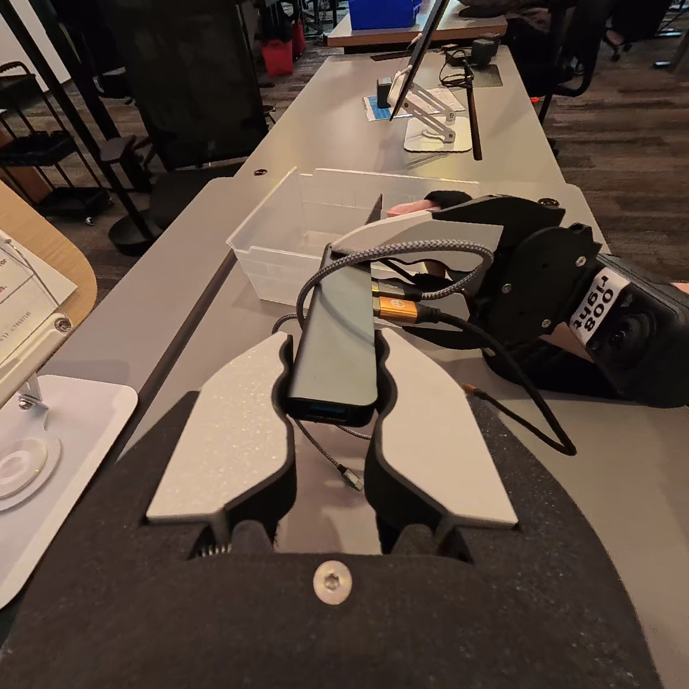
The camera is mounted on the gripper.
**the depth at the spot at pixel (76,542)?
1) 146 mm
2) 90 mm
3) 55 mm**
3) 55 mm

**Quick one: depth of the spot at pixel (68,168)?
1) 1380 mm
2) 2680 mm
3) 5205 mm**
2) 2680 mm

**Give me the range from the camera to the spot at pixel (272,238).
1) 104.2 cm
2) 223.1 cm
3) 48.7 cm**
3) 48.7 cm

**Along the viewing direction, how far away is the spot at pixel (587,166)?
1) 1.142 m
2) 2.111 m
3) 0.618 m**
2) 2.111 m

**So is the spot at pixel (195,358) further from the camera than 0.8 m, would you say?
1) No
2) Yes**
1) No

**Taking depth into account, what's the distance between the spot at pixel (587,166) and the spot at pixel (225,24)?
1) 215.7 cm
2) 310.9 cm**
1) 215.7 cm

